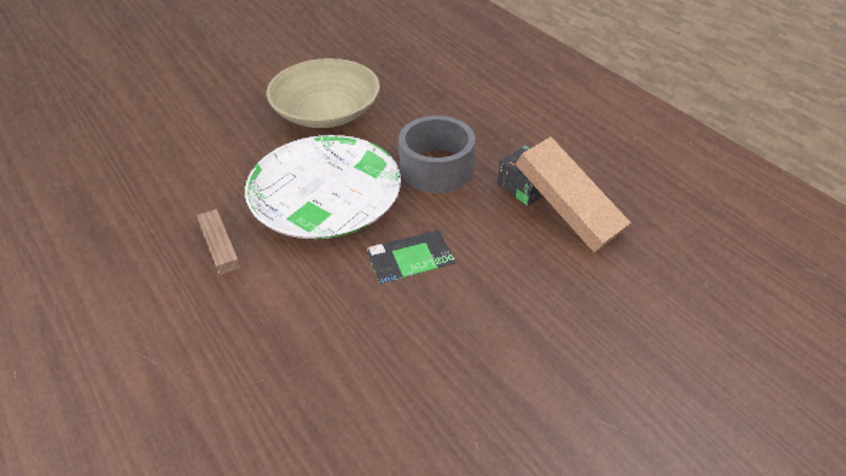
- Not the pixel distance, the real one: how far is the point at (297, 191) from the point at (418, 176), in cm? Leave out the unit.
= 14.5
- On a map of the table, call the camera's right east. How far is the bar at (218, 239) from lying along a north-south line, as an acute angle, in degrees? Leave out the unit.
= 27
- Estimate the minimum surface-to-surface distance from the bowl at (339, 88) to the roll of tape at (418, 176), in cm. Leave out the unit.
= 7.3
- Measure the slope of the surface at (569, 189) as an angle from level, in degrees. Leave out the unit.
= 21
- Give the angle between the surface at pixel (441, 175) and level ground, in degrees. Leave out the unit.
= 90
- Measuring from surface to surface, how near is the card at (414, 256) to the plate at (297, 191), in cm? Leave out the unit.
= 2.1
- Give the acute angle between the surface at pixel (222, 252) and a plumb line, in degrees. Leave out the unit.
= 89
